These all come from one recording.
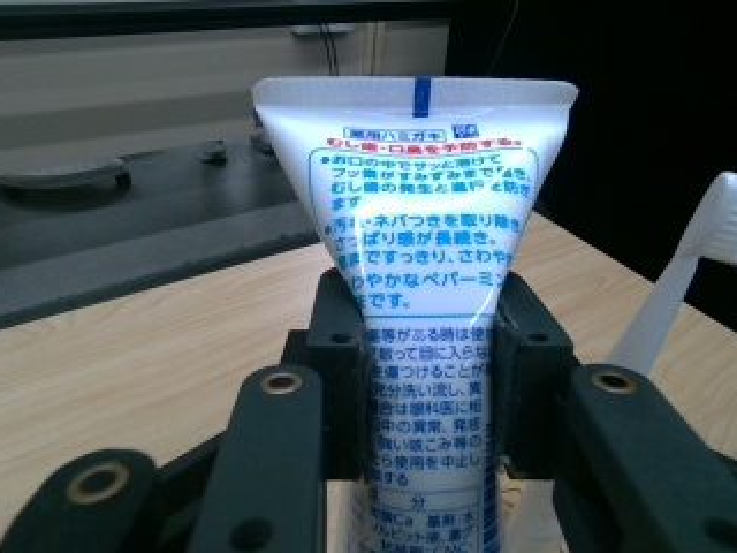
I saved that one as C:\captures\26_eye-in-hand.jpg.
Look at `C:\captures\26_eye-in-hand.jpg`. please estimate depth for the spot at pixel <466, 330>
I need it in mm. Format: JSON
{"estimate_mm": 86}
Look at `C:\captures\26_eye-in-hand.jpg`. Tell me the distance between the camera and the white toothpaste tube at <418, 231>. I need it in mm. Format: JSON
{"estimate_mm": 88}
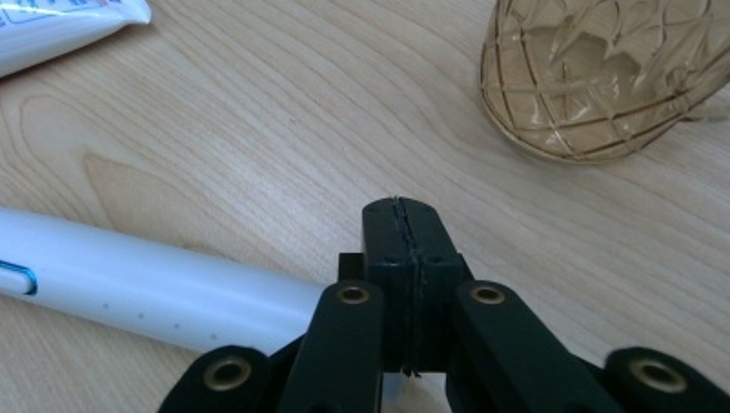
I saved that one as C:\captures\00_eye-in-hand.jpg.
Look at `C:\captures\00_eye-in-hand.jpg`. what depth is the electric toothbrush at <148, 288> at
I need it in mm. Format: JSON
{"estimate_mm": 107}
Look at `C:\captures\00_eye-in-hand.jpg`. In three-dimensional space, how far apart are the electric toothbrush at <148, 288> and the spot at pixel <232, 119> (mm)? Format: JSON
{"estimate_mm": 72}
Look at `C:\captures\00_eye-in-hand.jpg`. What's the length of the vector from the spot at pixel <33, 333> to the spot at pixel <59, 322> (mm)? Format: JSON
{"estimate_mm": 7}
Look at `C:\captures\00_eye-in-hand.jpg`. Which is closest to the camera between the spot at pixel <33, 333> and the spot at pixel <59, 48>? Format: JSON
{"estimate": "spot at pixel <33, 333>"}
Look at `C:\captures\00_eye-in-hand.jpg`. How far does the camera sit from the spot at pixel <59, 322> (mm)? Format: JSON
{"estimate_mm": 118}
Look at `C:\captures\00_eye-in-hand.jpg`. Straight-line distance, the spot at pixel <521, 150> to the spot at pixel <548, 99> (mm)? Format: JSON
{"estimate_mm": 26}
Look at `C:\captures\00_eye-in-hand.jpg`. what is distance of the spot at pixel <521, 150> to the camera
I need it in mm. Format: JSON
{"estimate_mm": 144}
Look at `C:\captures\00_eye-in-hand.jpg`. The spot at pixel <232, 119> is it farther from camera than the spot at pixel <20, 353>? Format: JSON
{"estimate": true}
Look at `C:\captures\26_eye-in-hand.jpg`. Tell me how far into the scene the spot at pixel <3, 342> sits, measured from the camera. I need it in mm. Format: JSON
{"estimate_mm": 367}
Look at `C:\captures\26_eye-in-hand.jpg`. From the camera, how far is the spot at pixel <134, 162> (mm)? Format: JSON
{"estimate_mm": 1820}
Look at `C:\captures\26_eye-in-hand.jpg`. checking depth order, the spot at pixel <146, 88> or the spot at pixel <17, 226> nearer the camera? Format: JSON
{"estimate": "spot at pixel <146, 88>"}
